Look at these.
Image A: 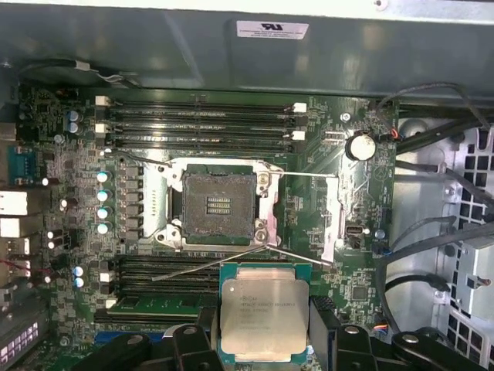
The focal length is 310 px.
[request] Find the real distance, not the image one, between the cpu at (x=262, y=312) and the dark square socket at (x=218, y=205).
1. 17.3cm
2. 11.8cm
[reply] 2
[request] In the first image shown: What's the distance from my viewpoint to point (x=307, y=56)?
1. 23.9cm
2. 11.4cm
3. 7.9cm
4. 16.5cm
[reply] 4
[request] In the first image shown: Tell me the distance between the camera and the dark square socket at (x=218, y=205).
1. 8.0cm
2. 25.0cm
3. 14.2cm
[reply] 2
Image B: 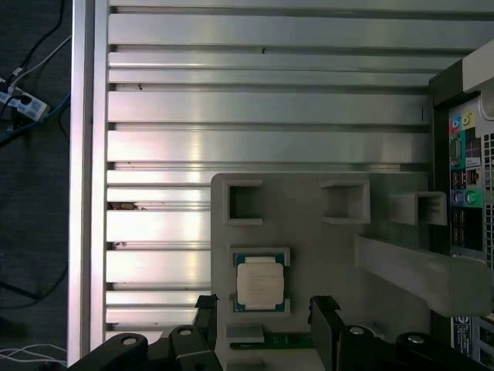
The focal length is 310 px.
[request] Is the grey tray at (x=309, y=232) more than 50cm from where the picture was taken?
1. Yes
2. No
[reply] 2
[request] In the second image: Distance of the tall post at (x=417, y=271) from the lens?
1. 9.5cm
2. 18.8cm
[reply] 2
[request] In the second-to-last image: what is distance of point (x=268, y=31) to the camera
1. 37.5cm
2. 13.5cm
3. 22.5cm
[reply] 2
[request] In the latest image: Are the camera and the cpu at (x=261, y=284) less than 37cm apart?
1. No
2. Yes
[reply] 2
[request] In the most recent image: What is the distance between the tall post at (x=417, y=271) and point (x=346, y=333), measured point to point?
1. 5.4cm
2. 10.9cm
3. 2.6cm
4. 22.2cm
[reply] 2
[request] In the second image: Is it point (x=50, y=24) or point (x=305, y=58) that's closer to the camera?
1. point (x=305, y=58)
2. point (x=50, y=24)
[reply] 1
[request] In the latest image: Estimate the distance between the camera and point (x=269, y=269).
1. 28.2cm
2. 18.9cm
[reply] 1
